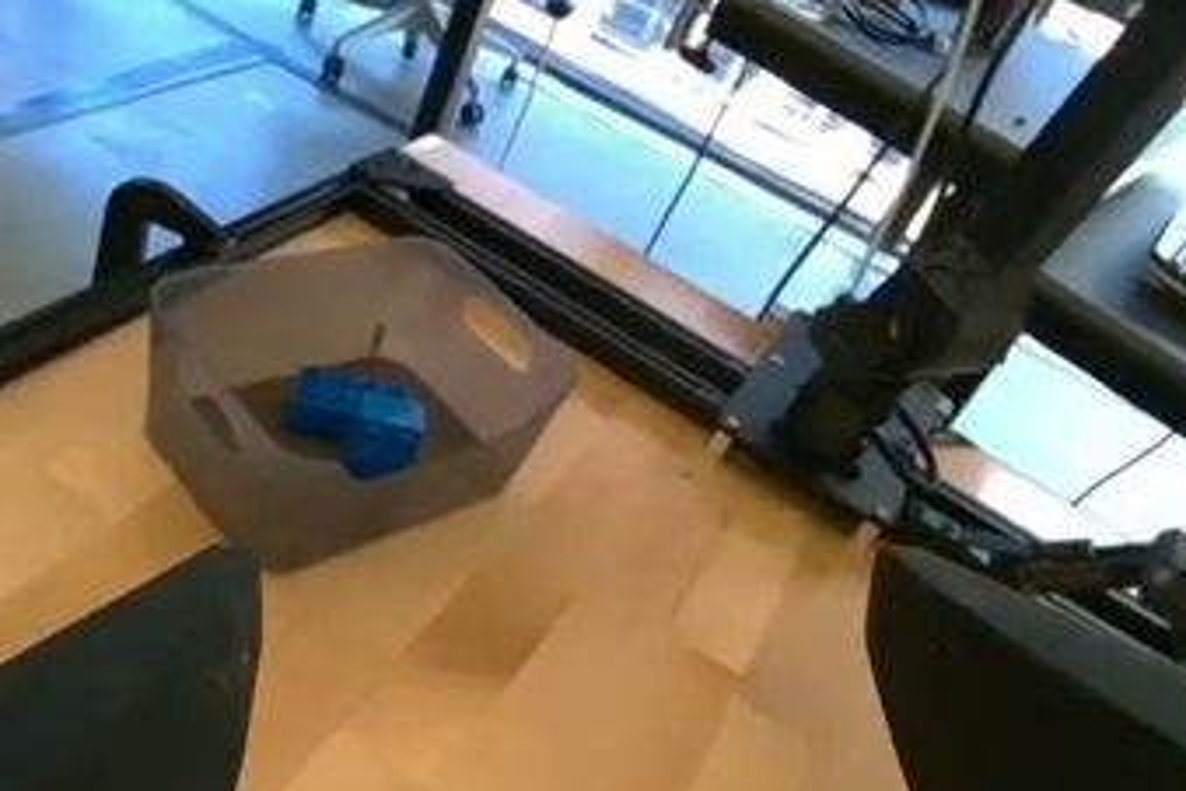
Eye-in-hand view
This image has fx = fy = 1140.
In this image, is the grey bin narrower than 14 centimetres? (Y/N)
N

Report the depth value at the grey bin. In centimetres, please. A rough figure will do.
Depth: 70 centimetres.

